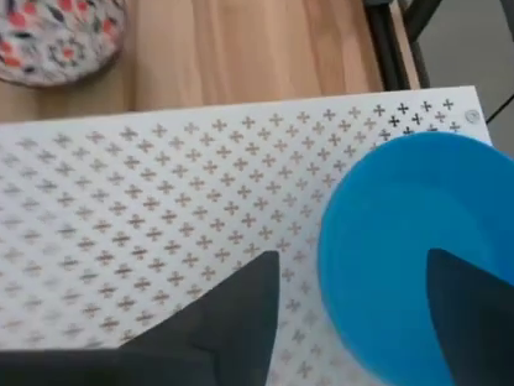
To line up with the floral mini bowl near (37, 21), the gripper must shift left.
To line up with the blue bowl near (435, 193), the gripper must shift right.
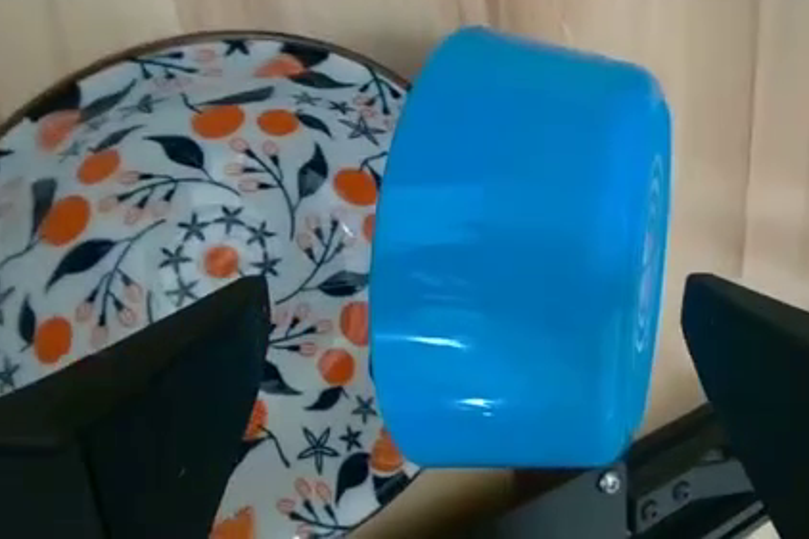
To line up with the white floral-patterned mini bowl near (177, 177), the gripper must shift left.
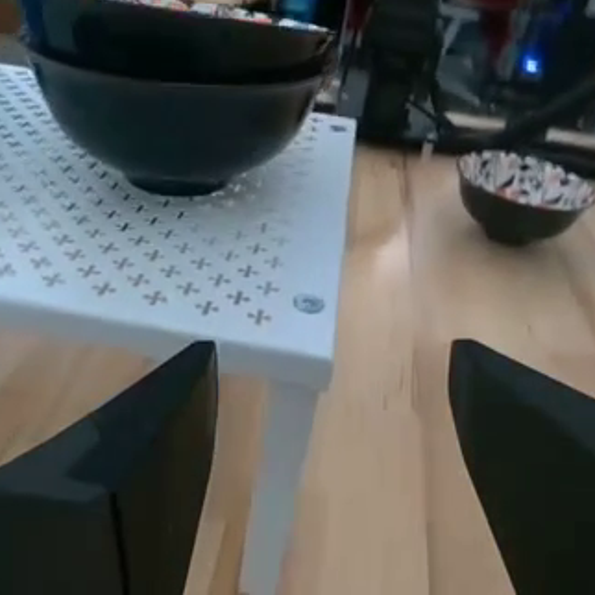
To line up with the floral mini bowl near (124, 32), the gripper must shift left.
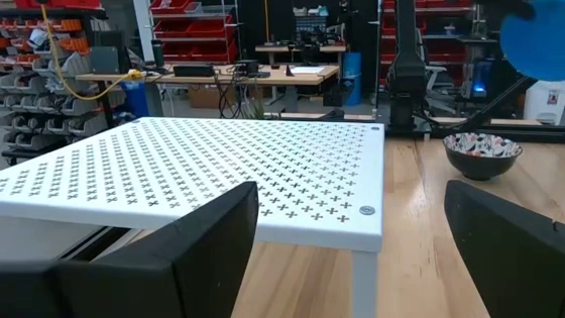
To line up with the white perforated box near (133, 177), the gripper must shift left.
